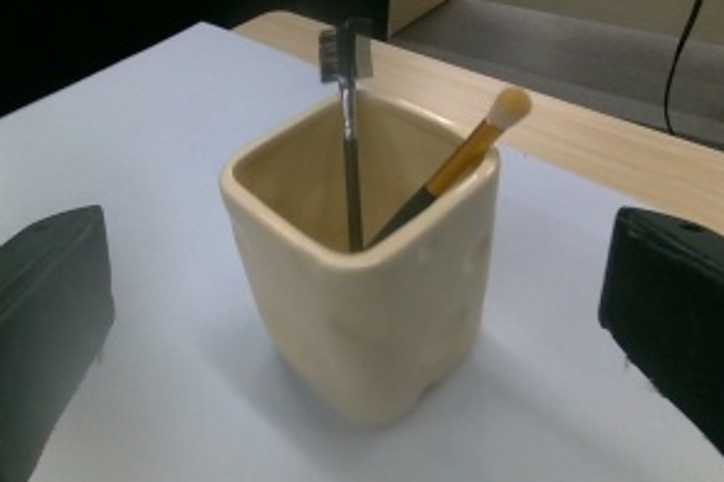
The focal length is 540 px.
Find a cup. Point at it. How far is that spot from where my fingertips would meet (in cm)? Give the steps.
Where the fingertips would meet: at (350, 232), depth ≈ 11.2 cm
Cup: at (366, 278), depth ≈ 15.9 cm
Ahead = object depth - fingertip depth = 15.9 - 11.2 = 4.7 cm
Right of the fingertips ≈ 0.9 cm
Down from the fingertips ≈ 1.7 cm
Straight-line distance = sqrt(ahead^2 + right^2 + down^2) = sqrt(4.7^2 + 0.9^2 + 1.7^2) = 5.1 cm
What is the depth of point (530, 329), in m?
0.254
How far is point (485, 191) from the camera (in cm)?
17.9
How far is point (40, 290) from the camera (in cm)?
6.8
